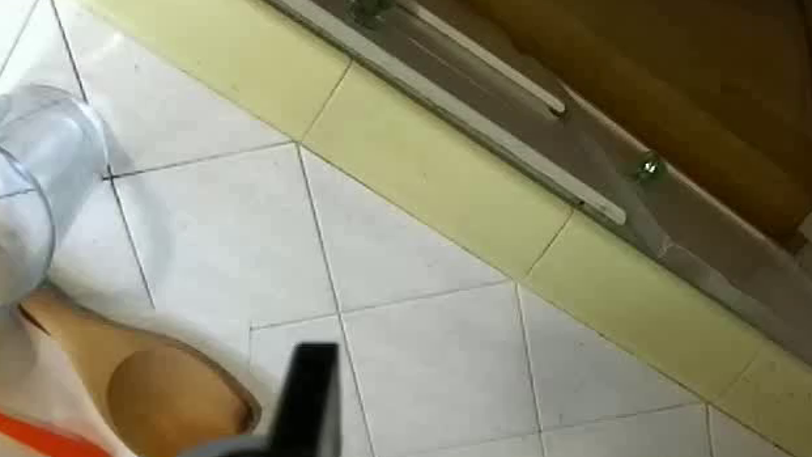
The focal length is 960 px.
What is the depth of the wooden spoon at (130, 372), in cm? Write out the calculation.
Physical size: about 5.7 cm
Edge pixels: (99, 413), (161, 335)
Apparent size = sqrt((161 - 99)^2 + (413 - 335)^2) = 100 px
Distance from the camera = focal length * physical size / apparent size = 960 * 5.7 / 100 = 54.7 cm
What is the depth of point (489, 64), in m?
0.93
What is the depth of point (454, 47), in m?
0.84
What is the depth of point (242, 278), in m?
0.57
